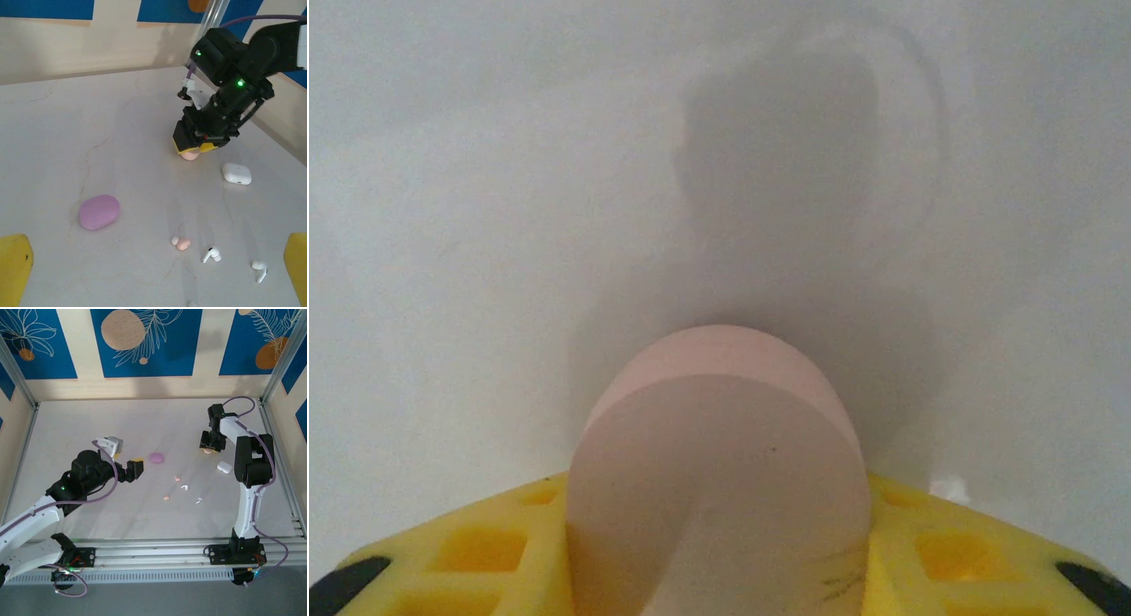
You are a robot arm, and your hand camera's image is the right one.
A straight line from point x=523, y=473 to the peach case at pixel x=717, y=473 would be two inches long.
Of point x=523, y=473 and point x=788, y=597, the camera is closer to point x=788, y=597.
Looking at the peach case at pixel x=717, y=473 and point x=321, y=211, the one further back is point x=321, y=211.
